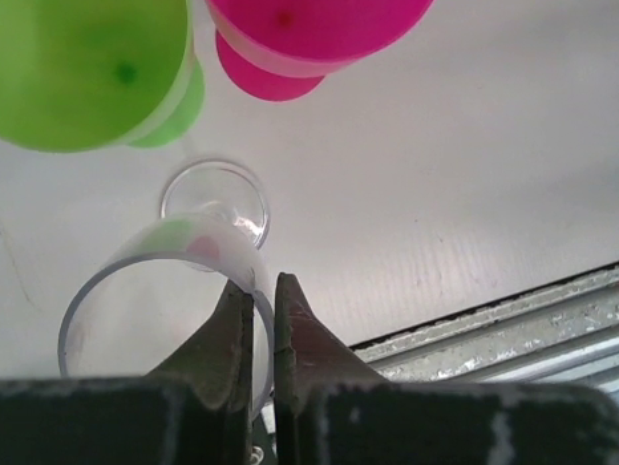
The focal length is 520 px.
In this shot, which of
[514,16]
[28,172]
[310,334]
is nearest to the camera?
[310,334]

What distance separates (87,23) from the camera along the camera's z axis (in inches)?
8.84

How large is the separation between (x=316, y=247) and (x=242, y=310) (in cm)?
23.3

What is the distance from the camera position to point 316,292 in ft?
1.14

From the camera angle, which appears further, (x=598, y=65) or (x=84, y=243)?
(x=598, y=65)

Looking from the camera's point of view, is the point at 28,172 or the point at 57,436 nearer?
the point at 57,436

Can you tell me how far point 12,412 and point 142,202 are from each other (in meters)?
0.31

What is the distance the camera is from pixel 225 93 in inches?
12.68

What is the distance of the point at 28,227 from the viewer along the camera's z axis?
0.32m

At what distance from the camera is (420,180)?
348mm

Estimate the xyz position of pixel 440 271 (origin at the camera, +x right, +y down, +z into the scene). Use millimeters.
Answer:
(88, 26, 358)

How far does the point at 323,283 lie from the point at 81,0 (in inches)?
8.62

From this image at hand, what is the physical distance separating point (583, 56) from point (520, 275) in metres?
0.15

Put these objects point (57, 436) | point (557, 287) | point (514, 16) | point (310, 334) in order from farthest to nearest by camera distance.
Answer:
point (557, 287) → point (514, 16) → point (310, 334) → point (57, 436)

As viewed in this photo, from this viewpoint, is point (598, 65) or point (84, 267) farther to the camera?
point (598, 65)

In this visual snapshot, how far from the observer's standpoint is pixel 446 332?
364 mm

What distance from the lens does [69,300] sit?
1.064 ft

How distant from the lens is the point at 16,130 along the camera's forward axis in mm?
158

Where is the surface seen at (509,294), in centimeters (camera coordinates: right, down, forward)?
(13.8, 4.3, 36.8)

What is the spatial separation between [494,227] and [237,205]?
17.5 cm

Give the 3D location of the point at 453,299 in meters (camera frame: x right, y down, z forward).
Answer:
(0.098, 0.046, 0.362)

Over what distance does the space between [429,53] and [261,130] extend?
120 millimetres

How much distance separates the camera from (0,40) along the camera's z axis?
0.17 m
